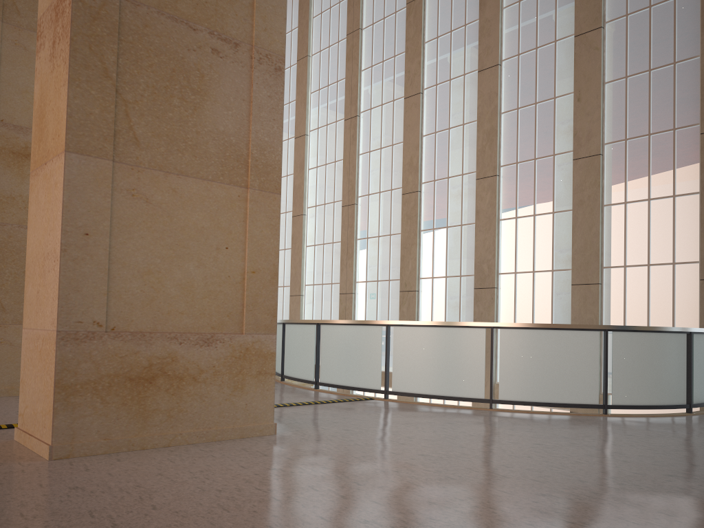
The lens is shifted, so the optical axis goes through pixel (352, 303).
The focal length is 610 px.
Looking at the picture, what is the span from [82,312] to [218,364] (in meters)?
1.92

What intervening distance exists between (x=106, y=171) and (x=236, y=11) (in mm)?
3132

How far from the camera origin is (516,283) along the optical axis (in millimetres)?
18331

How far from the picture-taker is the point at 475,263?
63.4 feet

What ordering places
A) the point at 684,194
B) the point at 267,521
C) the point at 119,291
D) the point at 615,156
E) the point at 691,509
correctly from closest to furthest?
the point at 267,521 < the point at 691,509 < the point at 119,291 < the point at 684,194 < the point at 615,156

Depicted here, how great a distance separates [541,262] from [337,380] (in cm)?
731

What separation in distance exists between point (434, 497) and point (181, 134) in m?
5.54

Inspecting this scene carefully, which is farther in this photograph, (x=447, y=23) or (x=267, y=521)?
(x=447, y=23)

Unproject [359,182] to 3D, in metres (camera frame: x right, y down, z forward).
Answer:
(0.28, -4.76, 23.89)

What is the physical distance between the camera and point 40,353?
7.35m

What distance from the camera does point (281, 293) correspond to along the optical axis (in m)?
27.5

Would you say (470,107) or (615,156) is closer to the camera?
(615,156)

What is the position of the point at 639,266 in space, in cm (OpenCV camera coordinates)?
(738, -96, 1560)

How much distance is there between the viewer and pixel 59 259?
22.8ft

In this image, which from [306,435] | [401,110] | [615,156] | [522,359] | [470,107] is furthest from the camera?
[401,110]

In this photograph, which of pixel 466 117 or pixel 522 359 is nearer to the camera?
pixel 522 359

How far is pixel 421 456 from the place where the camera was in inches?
299

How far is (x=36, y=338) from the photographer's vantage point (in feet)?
24.7

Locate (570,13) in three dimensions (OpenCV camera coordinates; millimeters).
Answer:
(6252, -8320, 17426)

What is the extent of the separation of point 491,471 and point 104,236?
529cm

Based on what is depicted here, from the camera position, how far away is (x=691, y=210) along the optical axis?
48.5 feet

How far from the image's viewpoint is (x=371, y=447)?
8040 millimetres

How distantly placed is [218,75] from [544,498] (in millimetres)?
6709
